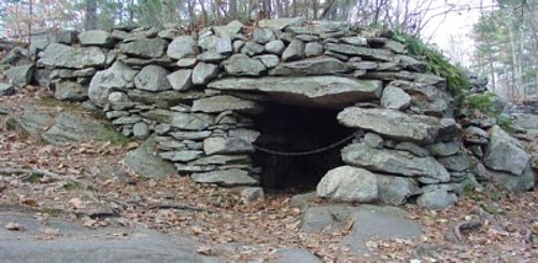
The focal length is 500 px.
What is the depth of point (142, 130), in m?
7.758
